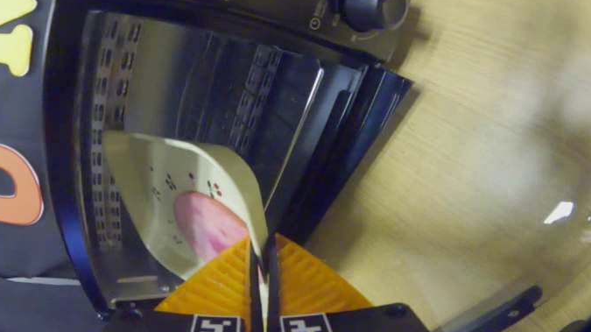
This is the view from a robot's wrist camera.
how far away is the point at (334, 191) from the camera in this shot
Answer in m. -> It's roughly 0.211 meters from the lens.
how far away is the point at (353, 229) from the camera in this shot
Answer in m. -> It's roughly 0.236 meters from the lens.
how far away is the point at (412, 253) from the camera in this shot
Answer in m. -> It's roughly 0.194 meters from the lens.
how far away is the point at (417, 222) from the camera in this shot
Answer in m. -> It's roughly 0.192 meters from the lens.
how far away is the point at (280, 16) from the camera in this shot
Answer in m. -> It's roughly 0.100 meters from the lens.
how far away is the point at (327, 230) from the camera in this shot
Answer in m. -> It's roughly 0.259 meters from the lens.
